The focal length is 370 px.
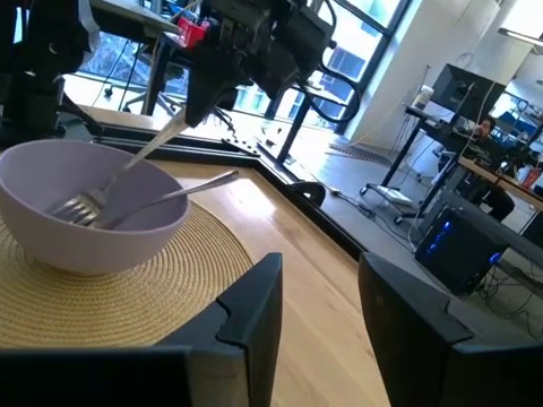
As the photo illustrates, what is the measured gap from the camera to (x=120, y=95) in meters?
3.132

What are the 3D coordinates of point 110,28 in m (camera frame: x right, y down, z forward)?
(-0.379, -0.412, 0.881)

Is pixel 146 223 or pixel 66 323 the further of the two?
pixel 146 223

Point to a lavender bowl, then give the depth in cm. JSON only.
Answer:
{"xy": [92, 245], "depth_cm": 26.8}

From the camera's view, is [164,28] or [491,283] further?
[491,283]

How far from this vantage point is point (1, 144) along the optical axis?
16.69 inches

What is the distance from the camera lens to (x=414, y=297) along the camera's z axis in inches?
2.91

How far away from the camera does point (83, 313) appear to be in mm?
289

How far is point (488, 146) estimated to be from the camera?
3.225 meters

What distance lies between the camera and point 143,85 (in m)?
3.028

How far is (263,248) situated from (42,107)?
0.319 metres

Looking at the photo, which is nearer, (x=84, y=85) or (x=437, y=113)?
(x=84, y=85)

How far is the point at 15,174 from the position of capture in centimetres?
30.5

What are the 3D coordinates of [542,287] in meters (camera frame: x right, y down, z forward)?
(2.185, 0.680, 2.828)

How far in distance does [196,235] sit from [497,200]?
3.351m

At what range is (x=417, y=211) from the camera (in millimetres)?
3555

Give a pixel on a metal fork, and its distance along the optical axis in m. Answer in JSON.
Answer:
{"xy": [87, 205], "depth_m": 0.374}

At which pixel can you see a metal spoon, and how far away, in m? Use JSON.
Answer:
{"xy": [194, 189], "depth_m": 0.354}

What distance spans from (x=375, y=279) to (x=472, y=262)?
3.012 meters

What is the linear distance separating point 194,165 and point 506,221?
3.247m
